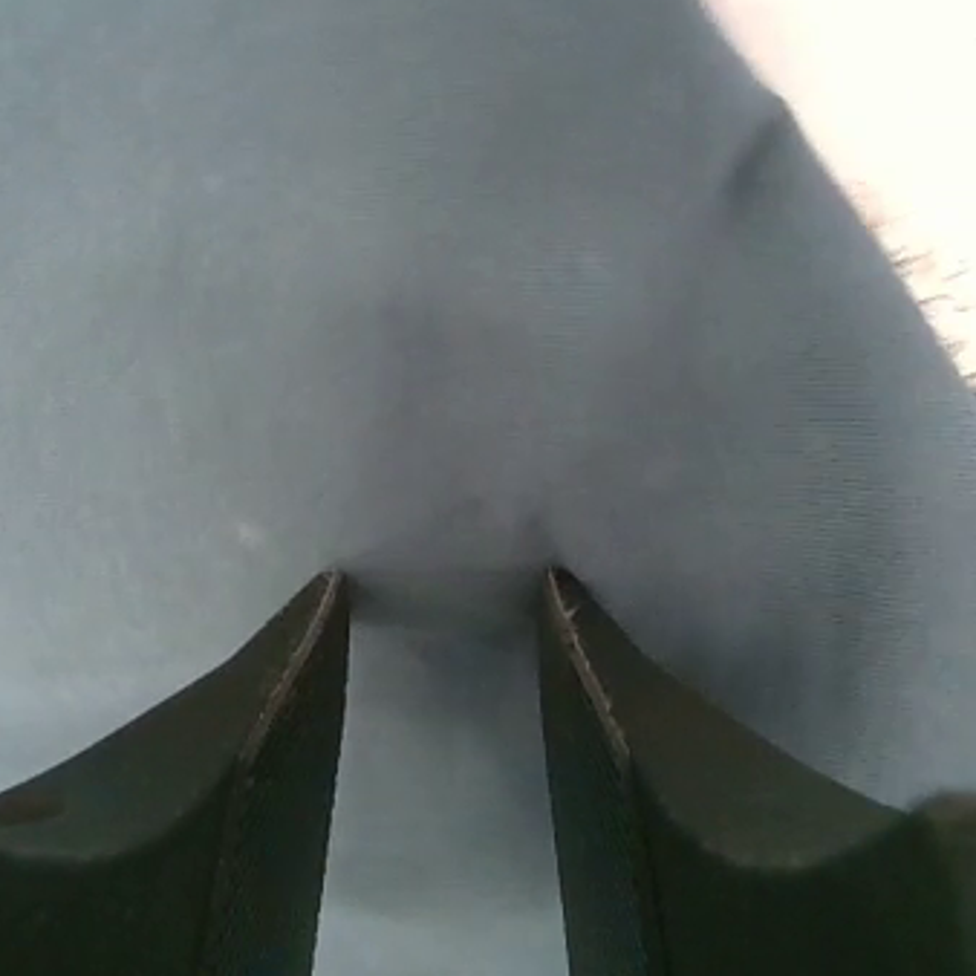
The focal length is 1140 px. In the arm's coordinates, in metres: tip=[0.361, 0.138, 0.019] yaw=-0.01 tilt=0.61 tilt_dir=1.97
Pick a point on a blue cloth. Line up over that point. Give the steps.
Blue cloth: pixel (105, 180)
Where the gripper would land: (462, 565)
Error right in the picture ≈ -0.052 m
Error up in the picture ≈ 0.051 m
Picture right, in the arm's axes = (cos(yaw), sin(yaw)) = (cos(-0.01), sin(-0.01)) = (1.000, -0.010)
Picture up, in the arm's axes = (-sin(yaw), cos(yaw)) = (0.010, 1.000)
Move = error right × picture right + error up × picture up = -0.052 × (1.000, -0.010) + 0.051 × (0.010, 1.000) = (-0.051, 0.052) m
New position = tip + move = (0.361, 0.138) + (-0.051, 0.052) = (0.310, 0.190) m
Length of the move = √((-0.051)² + 0.052²) = 0.073 m
Already lined up (within 0.02 m)? 0.073 ≥ 0.02, so no
